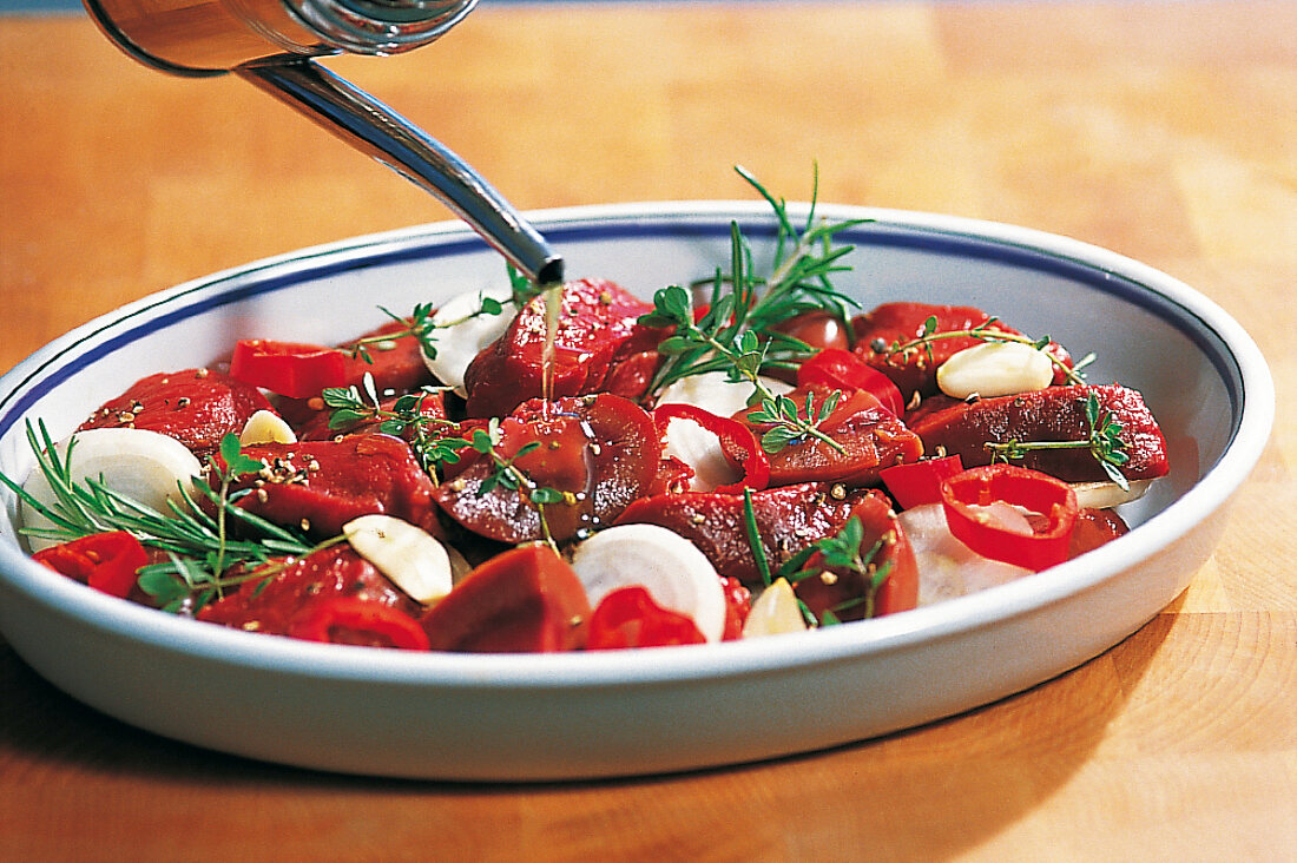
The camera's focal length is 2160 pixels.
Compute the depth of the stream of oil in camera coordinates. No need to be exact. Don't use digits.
Twenty-two inches.
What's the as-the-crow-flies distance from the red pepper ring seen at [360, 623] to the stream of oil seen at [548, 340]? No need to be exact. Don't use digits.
Four inches.
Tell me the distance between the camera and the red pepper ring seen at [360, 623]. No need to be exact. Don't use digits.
Nineteen inches.
